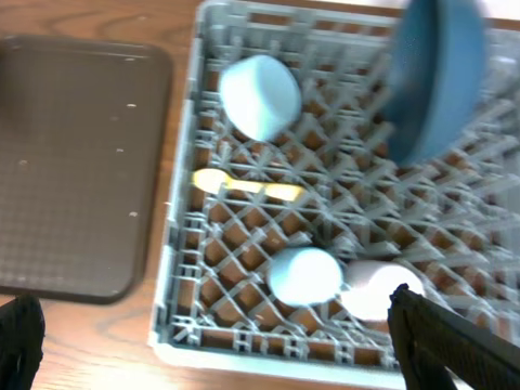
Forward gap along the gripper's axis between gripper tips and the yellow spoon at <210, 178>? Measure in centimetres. 39.6 cm
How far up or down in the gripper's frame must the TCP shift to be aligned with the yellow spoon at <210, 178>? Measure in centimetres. 11.9 cm down
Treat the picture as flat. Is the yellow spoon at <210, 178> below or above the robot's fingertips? above
